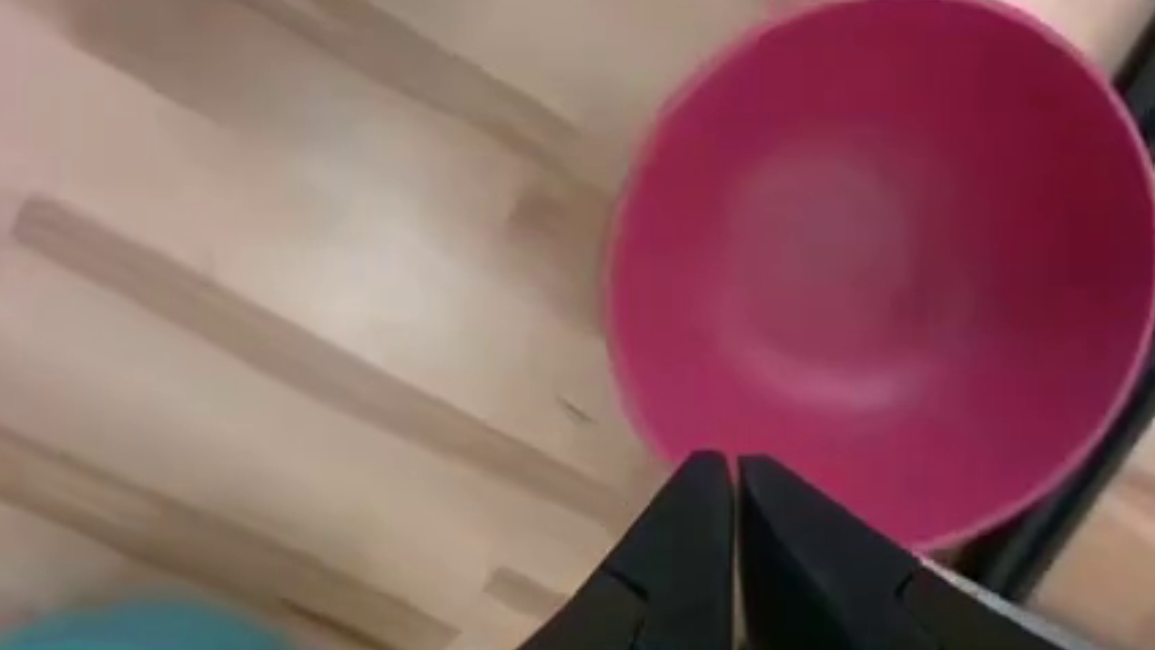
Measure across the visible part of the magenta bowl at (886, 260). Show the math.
True size ≈ 14.9 cm
Edges: (638, 159), (1148, 346)
Size in the image = sqrt((1148 - 638)^2 + (346 - 159)^2) = 543 px
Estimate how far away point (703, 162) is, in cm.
25.9
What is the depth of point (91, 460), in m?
0.288
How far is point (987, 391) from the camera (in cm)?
28.0
